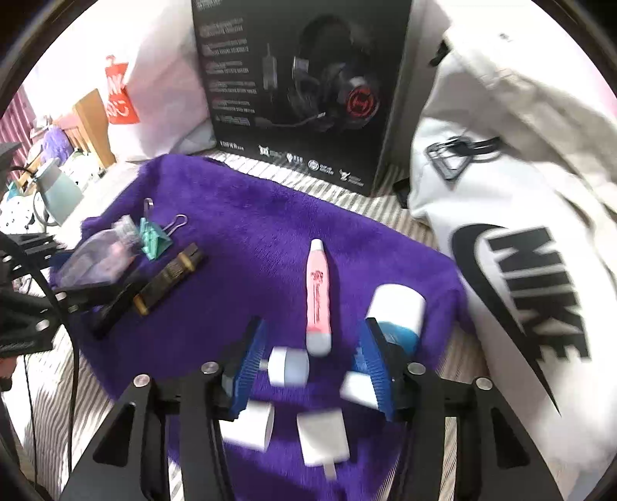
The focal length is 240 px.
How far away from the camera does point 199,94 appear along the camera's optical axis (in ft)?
0.67

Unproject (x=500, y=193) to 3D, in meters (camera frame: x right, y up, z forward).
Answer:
(0.115, 0.043, 0.108)

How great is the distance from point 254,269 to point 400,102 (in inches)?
7.13

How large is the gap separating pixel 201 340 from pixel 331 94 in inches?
8.54

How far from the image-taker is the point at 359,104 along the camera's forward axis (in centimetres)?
15.7

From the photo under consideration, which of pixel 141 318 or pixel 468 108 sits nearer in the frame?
pixel 468 108

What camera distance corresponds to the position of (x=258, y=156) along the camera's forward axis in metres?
0.25

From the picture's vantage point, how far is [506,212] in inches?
4.08

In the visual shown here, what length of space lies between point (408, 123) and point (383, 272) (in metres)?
0.14

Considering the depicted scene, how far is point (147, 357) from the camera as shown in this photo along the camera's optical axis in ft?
0.47

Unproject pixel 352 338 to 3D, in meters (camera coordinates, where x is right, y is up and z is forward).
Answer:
(0.027, -0.052, 0.156)

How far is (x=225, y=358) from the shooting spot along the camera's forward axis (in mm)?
80

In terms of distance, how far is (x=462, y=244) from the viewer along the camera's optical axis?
0.14 metres

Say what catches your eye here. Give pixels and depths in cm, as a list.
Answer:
- black headset box (304, 84): 16.0 cm
- white-and-blue cylindrical bottle (397, 307): 13.4 cm

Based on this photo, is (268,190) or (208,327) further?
(268,190)

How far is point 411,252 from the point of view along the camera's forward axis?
0.16 m

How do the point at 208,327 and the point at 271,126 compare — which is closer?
the point at 208,327

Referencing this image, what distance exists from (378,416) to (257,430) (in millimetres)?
78
